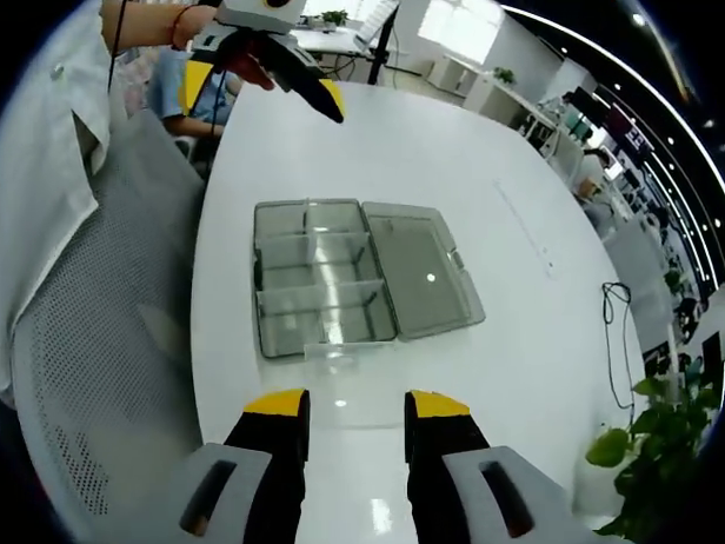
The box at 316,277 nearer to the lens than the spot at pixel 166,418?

No.

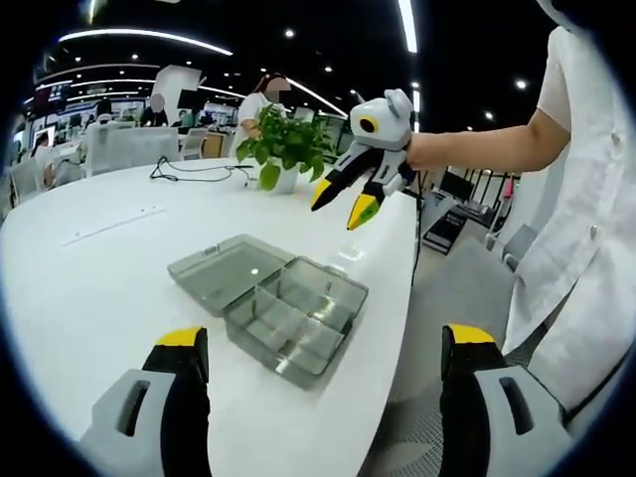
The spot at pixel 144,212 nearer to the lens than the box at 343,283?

No.

